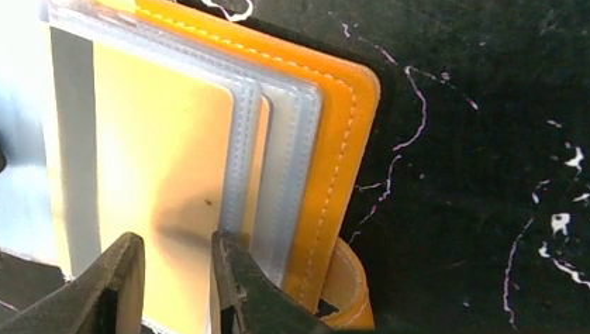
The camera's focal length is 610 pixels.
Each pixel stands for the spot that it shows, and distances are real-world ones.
distance between the spot at pixel (430,247) and the spot at pixel (152,224): 69 mm
distance between the spot at pixel (503,322) and the spot at pixel (361,16): 71 mm
the spot at pixel (503,322) observed depth: 136 mm
the spot at pixel (325,97) vs the spot at pixel (152,224) farther: The spot at pixel (152,224)
the spot at pixel (430,247) camera depth: 135 mm
greater camera distance (the spot at pixel (361,16), the spot at pixel (35,48)): The spot at pixel (35,48)
the spot at pixel (159,131) depth (from camera): 140 mm
Euclidean the spot at pixel (325,97)–the spot at pixel (35,48): 74 mm
